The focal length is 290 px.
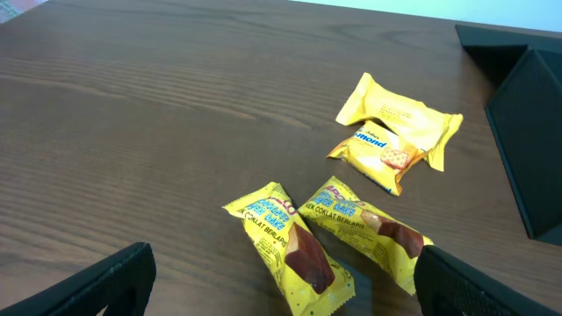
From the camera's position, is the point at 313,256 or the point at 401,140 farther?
the point at 401,140

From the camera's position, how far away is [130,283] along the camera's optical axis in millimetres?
82

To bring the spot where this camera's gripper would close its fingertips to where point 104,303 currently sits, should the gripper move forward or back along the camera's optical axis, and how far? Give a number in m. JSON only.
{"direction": "back", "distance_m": 0.024}

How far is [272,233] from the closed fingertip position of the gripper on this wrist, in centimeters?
11.0

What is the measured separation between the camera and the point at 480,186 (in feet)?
0.889

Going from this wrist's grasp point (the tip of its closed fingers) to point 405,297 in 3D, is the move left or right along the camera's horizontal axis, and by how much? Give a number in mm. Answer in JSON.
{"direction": "right", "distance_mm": 89}

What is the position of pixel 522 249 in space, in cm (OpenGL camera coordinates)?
(19.5, -7.5, -23.0)

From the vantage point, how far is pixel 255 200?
0.728 feet

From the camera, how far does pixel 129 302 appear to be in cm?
8.3

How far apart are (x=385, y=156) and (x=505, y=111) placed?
0.547 feet

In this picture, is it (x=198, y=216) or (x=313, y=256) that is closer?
(x=313, y=256)

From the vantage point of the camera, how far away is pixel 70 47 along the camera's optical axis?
41.2cm

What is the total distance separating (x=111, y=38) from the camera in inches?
17.11

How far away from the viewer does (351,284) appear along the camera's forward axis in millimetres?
184

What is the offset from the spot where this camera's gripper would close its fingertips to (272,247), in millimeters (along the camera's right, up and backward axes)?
(-6, -29, -103)

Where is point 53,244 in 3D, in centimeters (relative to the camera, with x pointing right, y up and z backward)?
(-18.0, -6.7, -22.0)

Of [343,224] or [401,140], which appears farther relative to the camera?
[401,140]

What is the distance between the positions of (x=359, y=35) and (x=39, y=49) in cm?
48.2

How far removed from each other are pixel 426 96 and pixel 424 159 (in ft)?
0.377

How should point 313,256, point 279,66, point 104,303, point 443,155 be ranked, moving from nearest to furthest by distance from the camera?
1. point 104,303
2. point 313,256
3. point 443,155
4. point 279,66

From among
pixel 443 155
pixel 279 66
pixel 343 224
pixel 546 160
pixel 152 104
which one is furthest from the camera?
pixel 279 66

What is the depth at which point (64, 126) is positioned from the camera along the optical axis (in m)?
0.306

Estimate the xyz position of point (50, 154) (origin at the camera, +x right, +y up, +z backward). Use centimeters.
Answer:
(-23.0, 0.3, -27.9)

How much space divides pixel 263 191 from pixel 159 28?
376 millimetres

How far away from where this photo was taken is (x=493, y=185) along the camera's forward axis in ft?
0.890

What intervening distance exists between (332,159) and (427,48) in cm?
29.2

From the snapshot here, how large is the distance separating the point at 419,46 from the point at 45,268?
20.78 inches
